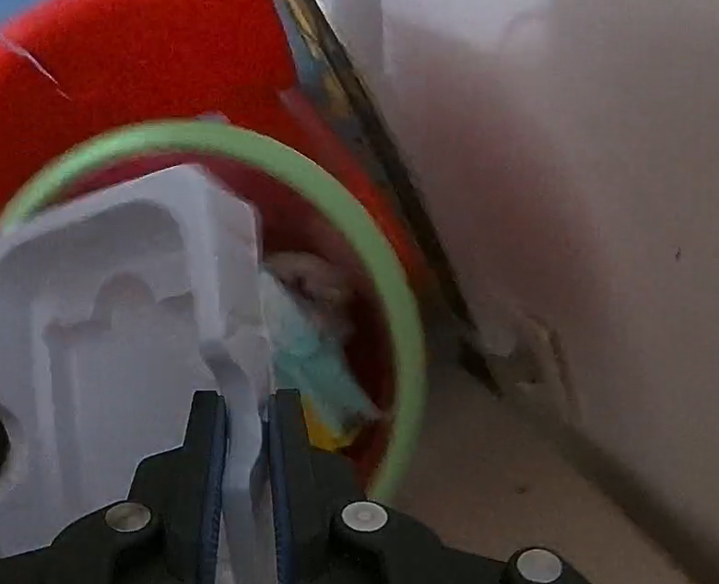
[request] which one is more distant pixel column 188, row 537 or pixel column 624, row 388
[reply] pixel column 624, row 388
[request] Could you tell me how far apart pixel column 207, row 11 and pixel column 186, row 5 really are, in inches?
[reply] 0.5
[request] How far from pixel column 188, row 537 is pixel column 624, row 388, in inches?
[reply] 11.4
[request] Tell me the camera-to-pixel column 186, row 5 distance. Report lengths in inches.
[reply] 10.3
